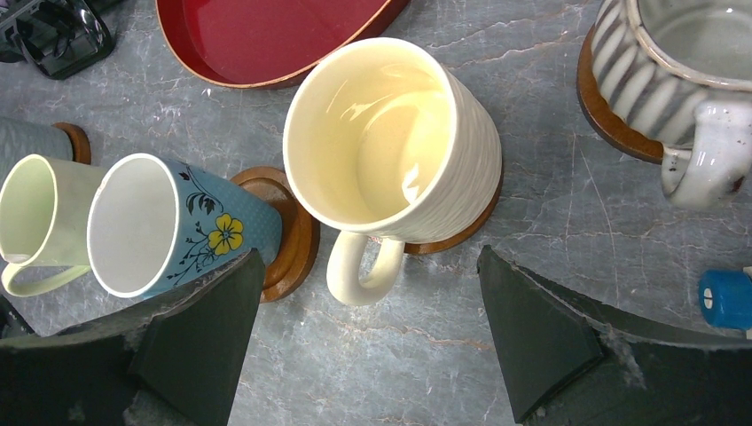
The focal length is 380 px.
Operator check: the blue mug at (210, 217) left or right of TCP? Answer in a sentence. To reach the blue mug at (210, 217), the hand has to go left.
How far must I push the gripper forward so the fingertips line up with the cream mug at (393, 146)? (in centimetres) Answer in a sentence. The fingertips would draw level with the cream mug at (393, 146) after a forward move of 11.3 centimetres.
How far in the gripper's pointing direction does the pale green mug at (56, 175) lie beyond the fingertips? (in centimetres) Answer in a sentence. The approach depth from the fingertips to the pale green mug at (56, 175) is about 11.8 centimetres.
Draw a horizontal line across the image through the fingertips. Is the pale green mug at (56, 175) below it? No.
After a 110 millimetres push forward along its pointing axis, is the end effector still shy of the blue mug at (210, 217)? no
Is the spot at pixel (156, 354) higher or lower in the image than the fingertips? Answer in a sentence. In the image, the spot at pixel (156, 354) appears lower than the fingertips.
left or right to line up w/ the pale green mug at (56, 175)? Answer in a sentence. The pale green mug at (56, 175) is positioned to the gripper's left.
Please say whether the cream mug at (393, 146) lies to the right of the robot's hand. yes
